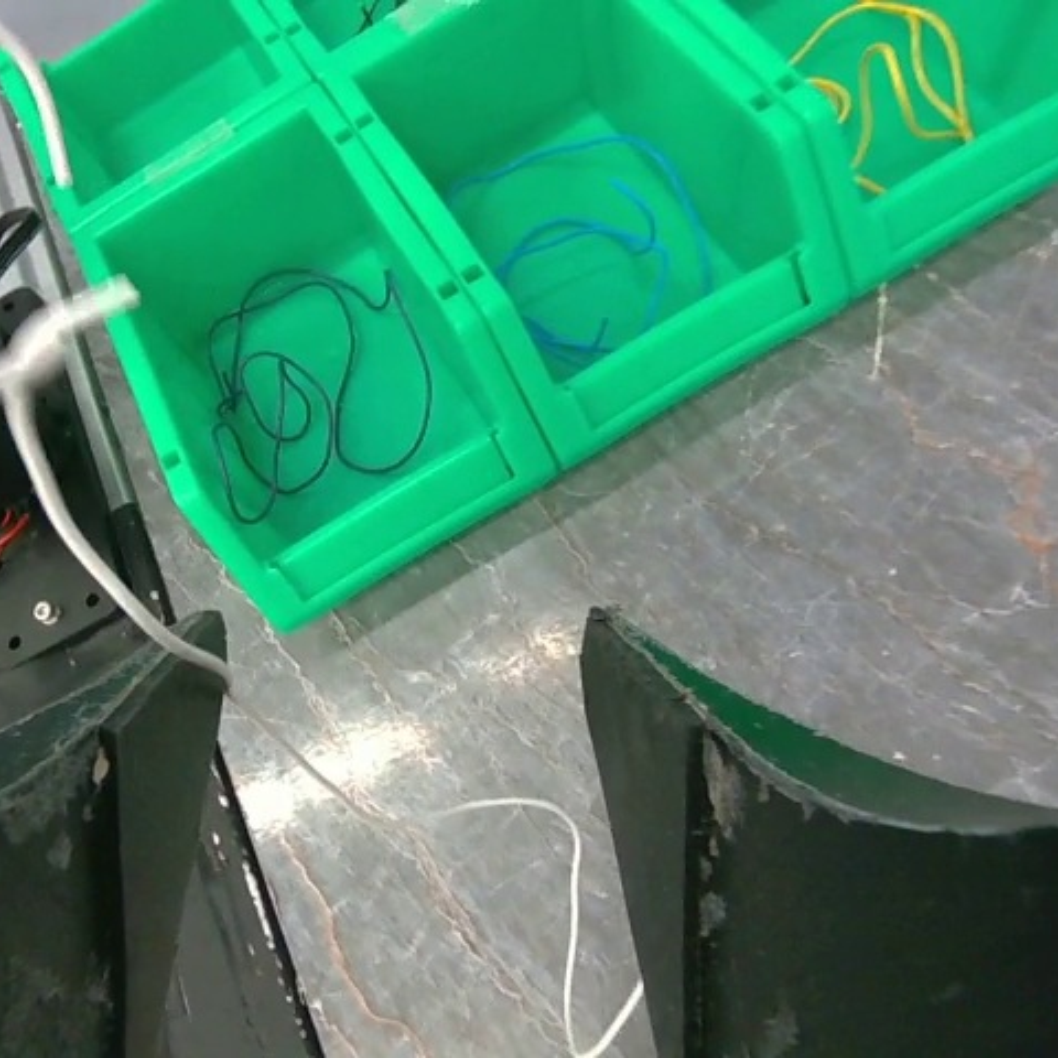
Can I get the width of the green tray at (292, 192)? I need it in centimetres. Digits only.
11.8
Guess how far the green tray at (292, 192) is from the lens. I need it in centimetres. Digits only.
36.6
